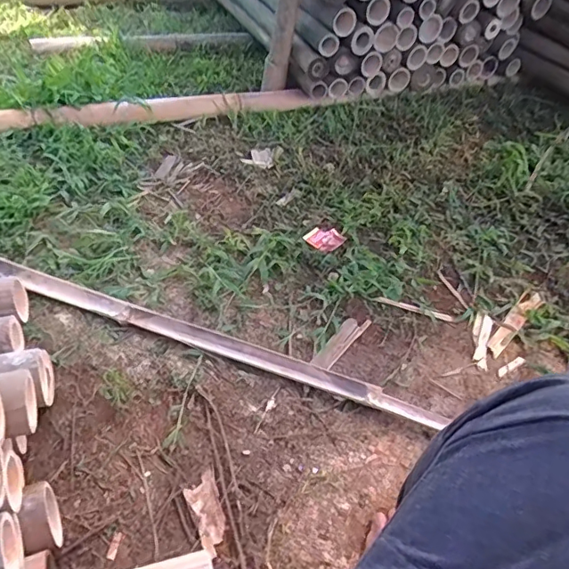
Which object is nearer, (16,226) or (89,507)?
(89,507)

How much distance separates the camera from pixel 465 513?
0.389 meters

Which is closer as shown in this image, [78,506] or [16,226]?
[78,506]

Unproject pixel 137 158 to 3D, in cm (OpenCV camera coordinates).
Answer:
(-37.5, -32.3, 129.3)

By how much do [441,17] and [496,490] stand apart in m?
1.589

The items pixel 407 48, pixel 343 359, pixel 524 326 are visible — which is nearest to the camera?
pixel 343 359

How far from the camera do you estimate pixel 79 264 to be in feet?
3.353

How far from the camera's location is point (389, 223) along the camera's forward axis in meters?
1.233

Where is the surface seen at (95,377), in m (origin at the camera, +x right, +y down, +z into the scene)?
(-0.319, 0.157, 0.857)

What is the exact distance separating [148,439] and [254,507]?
196 mm

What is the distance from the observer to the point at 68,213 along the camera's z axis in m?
1.128

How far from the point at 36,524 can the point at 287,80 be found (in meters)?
1.431

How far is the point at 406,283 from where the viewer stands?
1098 millimetres

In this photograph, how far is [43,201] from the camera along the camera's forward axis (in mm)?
1137

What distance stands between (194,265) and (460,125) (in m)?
1.144

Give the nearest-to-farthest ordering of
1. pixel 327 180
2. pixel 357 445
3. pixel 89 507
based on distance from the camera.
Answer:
1. pixel 89 507
2. pixel 357 445
3. pixel 327 180

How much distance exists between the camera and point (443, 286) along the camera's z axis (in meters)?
1.134

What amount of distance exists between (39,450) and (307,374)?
0.437m

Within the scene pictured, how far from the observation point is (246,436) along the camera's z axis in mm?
816

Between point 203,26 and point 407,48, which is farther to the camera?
point 203,26

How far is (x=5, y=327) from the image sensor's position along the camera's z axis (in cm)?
83.2

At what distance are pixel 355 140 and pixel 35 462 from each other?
1188mm

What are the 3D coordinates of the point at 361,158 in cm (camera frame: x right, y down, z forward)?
(22.1, -36.1, 144.3)
